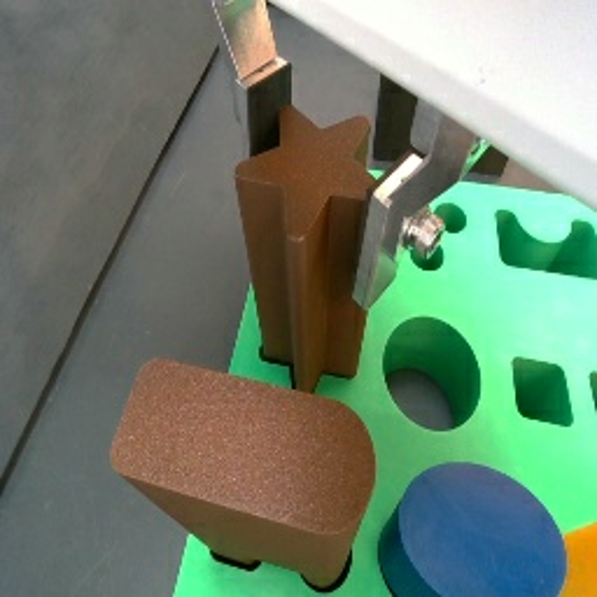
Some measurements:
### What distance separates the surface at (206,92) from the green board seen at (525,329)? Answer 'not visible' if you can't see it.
It comes to 14.5in.

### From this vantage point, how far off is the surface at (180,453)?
It's 3.3in away.

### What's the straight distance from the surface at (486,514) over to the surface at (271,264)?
Around 4.2in, point to point.

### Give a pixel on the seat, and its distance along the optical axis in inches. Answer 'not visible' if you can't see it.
not visible

